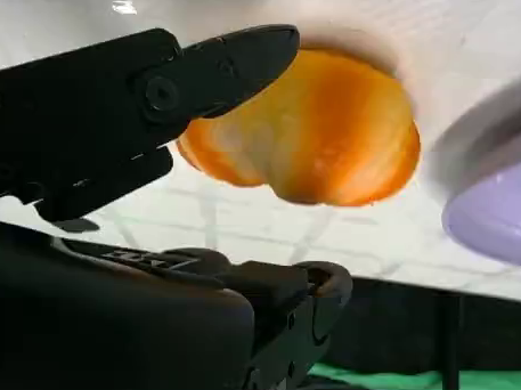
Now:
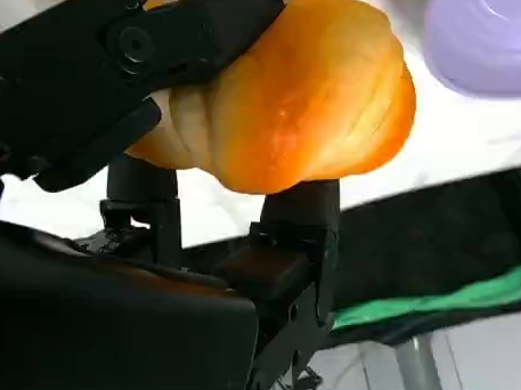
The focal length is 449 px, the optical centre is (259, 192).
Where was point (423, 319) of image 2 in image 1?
[327, 386]
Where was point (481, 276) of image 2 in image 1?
[395, 369]
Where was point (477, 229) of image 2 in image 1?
[406, 326]
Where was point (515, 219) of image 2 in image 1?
[442, 329]
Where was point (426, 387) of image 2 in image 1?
out of view
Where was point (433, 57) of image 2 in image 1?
[449, 212]
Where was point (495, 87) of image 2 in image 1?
[482, 244]
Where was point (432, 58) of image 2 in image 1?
[448, 212]
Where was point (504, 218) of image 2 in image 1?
[432, 325]
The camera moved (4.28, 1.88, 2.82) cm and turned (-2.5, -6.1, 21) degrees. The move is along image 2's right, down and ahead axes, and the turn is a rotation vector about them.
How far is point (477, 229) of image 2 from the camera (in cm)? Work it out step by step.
Match in image 1: (406, 326)
Lens distortion: small
With the camera's turn undone = (406, 326) rotated by (2.5, 6.1, -21) degrees = (495, 239)
Disparity in x = 495 - 477 = 18 px
Pixels from centre = 495 - 259 = 236 px
Depth = (focal length · move right - pixels from centre · move ahead) / disparity = (449 · 4.28 - 236 · 2.82) / 18 = (1921.72 - 665.52) / 18 = 1256.2 / 18 = 69.8 cm
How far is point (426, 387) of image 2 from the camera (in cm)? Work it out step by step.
Match in image 1: out of view, so can't triangulate
Depth by eye ≈ 151.5 cm
